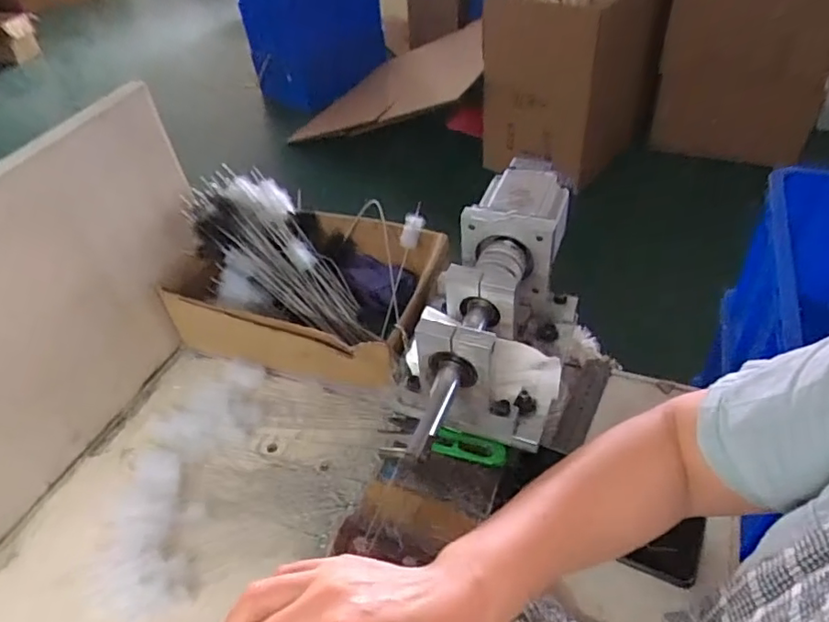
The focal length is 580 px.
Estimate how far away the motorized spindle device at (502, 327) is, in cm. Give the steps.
Edge pixels: (530, 158), (471, 434)
Physical span ≈ 25.5 cm
Span in pixels = √((530 − 471)² + (434 − 158)²) = 282 px
Depth = focal length × physical span / span in pixels = 580 × 25.5 / 282 = 52.4 cm
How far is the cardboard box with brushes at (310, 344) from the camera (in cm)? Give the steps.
Edge pixels: (160, 289), (405, 338)
Physical span ≈ 28.1 cm
Span in pixels = √((405 − 160)² + (338 − 289)²) = 250 px
Depth = focal length × physical span / span in pixels = 580 × 28.1 / 250 = 65.2 cm
